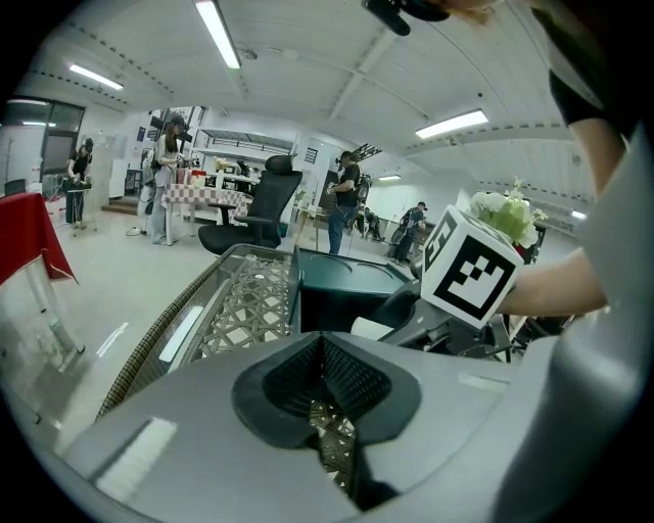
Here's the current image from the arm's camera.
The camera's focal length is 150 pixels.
**Distance between point [451, 190] and point [356, 138] please
Answer in m. Use a full sentence.**
The distance of point [451, 190] from point [356, 138] is about 2.65 m.

**what depth is point [214, 298] at
Answer in m. Use a full sentence.**
Along the camera's viewing axis, point [214, 298] is 0.23 m out.

**Is point [451, 190] nearer than 2 m to the camera or not? Write 1 for yes and 0 for no.**
0

**Which one is deeper in the image, point [239, 254] or point [189, 254]? Use a full sentence.**
In terms of distance to the camera, between point [189, 254] and point [239, 254] the larger belongs to point [189, 254].

